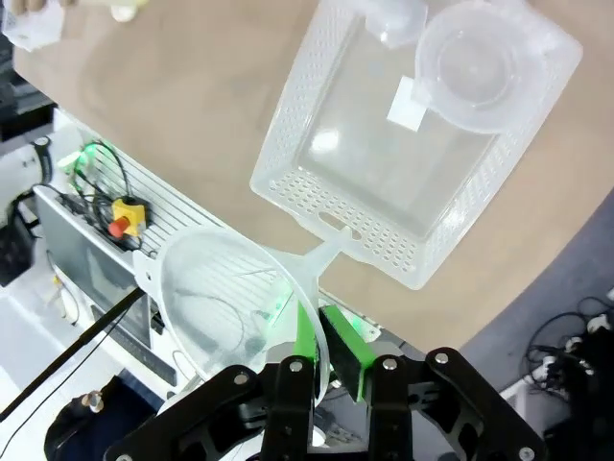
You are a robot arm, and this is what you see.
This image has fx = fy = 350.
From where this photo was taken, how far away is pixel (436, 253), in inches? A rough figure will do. 13 inches
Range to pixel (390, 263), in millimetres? 358 millimetres
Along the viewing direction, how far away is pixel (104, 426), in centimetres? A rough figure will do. 115 centimetres
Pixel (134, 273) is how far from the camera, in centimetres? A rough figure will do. 85 centimetres
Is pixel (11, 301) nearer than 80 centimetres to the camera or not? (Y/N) N
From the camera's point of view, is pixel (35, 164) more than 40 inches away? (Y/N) N
